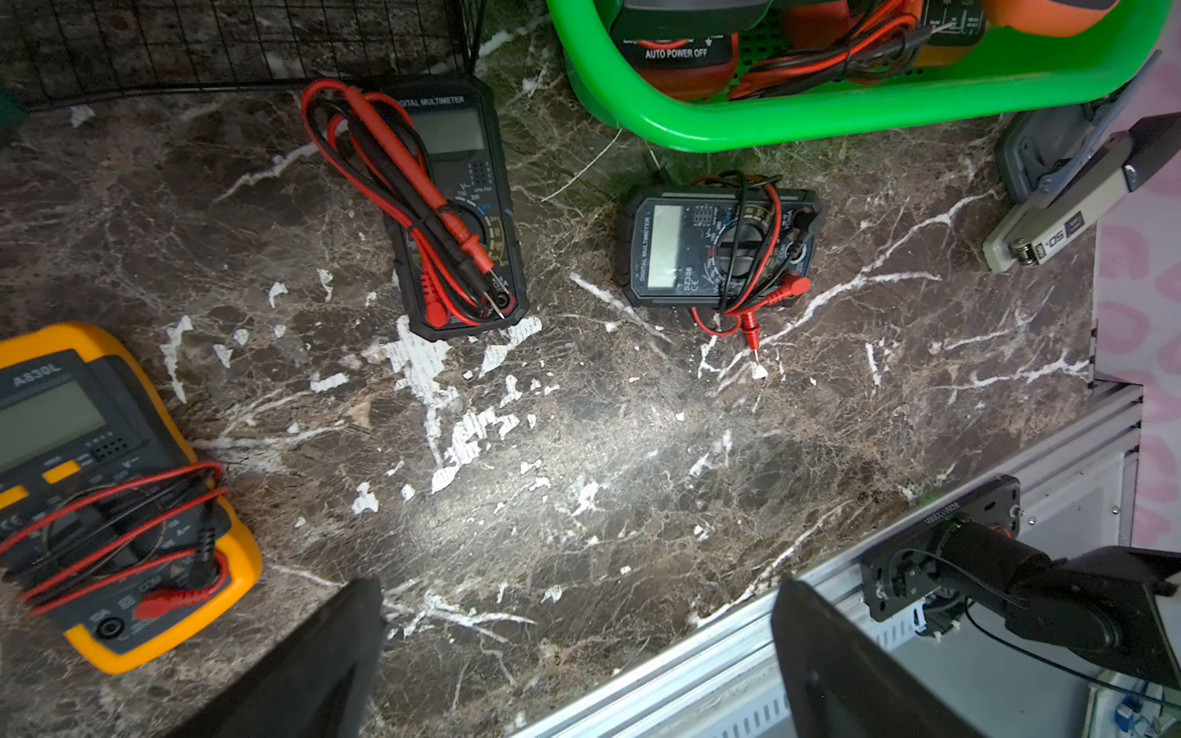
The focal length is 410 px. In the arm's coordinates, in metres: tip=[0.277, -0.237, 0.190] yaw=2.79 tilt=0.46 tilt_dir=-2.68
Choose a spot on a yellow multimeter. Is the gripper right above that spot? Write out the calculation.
Yellow multimeter: pixel (88, 428)
Where the gripper would land: (486, 413)
Error right in the image: about -0.173 m
Error up in the image: about 0.014 m (measured in the arm's xy plane; from this camera angle, the point appears below the landing spot)
Image right, in the arm's axes = (cos(yaw), sin(yaw)) = (cos(2.79), sin(2.79)) = (-0.939, 0.344)
Image up, in the arm's axes = (-sin(yaw), cos(yaw)) = (-0.344, -0.939)
Move = error right * image right + error up * image up = -0.173 * (-0.939, 0.344) + 0.014 * (-0.344, -0.939) = (0.158, -0.073) m
Goal = tip + move = (0.277, -0.237) + (0.158, -0.073) = (0.435, -0.310) m
Distance to move = sqrt(0.158^2 + (-0.073)^2) = 0.174 m
Lined up (within 0.02 m)? 0.174 >= 0.02, so no
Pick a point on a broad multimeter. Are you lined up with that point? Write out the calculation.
Broad multimeter: pixel (449, 106)
Where the gripper would land: (486, 413)
Error right in the image: about -0.017 m
Error up in the image: about 0.155 m
Image right, in the arm's axes = (cos(yaw), sin(yaw)) = (cos(2.79), sin(2.79)) = (-0.939, 0.344)
Image up, in the arm's axes = (-sin(yaw), cos(yaw)) = (-0.344, -0.939)
Move = error right * image right + error up * image up = -0.017 * (-0.939, 0.344) + 0.155 * (-0.344, -0.939) = (-0.037, -0.151) m
Goal = tip + move = (0.277, -0.237) + (-0.037, -0.151) = (0.240, -0.388) m
Distance to move = sqrt((-0.037)^2 + (-0.151)^2) = 0.155 m
Lined up (within 0.02 m)? 0.155 >= 0.02, so no
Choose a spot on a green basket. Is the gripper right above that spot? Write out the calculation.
Green basket: pixel (974, 88)
Where the gripper would land: (486, 413)
Error right in the image: about 0.230 m
Error up in the image: about 0.162 m
Image right, in the arm's axes = (cos(yaw), sin(yaw)) = (cos(2.79), sin(2.79)) = (-0.939, 0.344)
Image up, in the arm's axes = (-sin(yaw), cos(yaw)) = (-0.344, -0.939)
Move = error right * image right + error up * image up = 0.230 * (-0.939, 0.344) + 0.162 * (-0.344, -0.939) = (-0.272, -0.073) m
Goal = tip + move = (0.277, -0.237) + (-0.272, -0.073) = (0.005, -0.310) m
Distance to move = sqrt((-0.272)^2 + (-0.073)^2) = 0.282 m
Lined up (within 0.02 m)? 0.282 >= 0.02, so no
